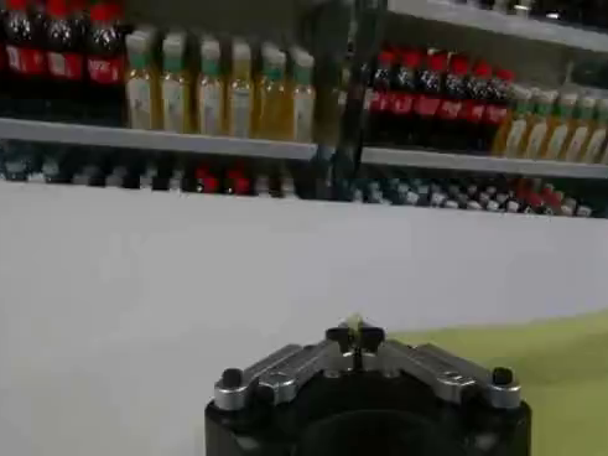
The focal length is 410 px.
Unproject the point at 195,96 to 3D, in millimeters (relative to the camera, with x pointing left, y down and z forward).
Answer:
(247, -301, 952)

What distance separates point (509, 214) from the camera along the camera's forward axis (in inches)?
22.78

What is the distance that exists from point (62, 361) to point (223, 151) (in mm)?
766

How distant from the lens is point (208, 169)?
1.09m

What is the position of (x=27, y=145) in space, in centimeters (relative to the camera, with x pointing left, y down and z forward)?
(70.7, -21.1, 109.2)

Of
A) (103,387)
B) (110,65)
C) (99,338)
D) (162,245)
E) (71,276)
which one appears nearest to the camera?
(103,387)

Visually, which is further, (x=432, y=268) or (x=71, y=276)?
(x=432, y=268)

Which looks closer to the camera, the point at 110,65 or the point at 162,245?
the point at 162,245

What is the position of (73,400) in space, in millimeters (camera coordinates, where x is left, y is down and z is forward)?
(130, 98, 237)

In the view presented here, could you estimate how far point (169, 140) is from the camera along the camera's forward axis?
94.2cm

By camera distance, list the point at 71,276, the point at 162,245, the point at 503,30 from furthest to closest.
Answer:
the point at 503,30 > the point at 162,245 > the point at 71,276

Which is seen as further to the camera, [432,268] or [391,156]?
[391,156]

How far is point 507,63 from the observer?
54.28 inches

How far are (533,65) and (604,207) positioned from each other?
55.8cm

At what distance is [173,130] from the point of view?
954mm

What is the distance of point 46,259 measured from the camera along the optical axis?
1.157 ft

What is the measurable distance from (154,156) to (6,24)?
1.374 ft

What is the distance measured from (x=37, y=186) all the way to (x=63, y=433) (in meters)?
0.34

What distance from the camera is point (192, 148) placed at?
3.157 feet

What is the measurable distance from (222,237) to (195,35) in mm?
752

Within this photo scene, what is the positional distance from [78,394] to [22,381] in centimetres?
3.5

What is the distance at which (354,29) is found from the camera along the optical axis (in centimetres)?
83.2

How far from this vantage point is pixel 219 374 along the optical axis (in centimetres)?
26.5
